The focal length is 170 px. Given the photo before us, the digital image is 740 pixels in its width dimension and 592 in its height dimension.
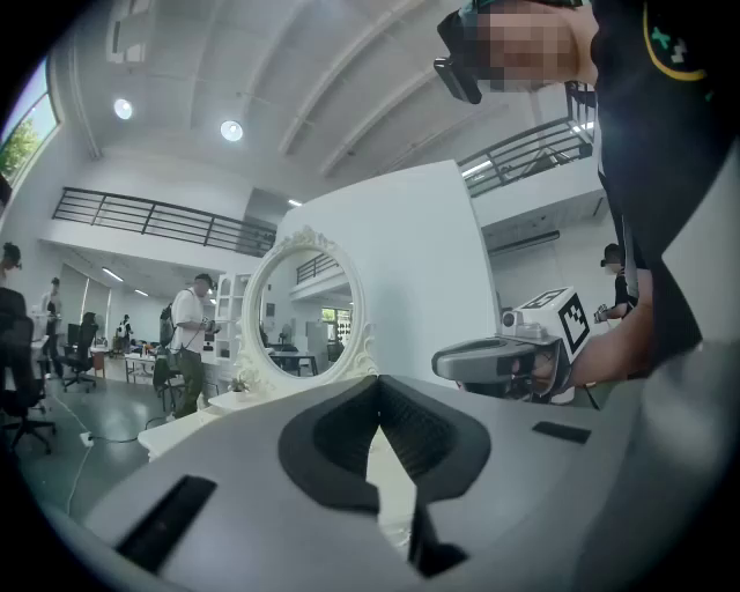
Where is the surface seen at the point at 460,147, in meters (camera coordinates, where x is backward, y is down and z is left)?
(-3.454, -3.819, -2.288)

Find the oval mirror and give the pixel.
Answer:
[303,303]

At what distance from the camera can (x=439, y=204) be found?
0.858m

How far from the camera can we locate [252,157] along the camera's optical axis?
3311 mm

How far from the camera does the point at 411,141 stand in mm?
4184

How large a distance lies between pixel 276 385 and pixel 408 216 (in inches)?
44.22

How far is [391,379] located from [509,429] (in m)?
0.071

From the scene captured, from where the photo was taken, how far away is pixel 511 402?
55mm

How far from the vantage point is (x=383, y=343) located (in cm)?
97.5

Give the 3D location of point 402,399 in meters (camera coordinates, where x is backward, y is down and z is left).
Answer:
(-0.081, 0.054, -0.016)

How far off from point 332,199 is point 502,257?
299.8 cm

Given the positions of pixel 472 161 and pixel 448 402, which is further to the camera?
pixel 472 161

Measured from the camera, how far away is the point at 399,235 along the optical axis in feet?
3.389

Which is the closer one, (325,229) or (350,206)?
(350,206)

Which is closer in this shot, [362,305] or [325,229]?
[362,305]

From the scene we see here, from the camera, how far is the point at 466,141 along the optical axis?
334.2 centimetres

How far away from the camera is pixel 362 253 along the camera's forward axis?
4.128ft

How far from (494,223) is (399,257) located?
210.3 cm
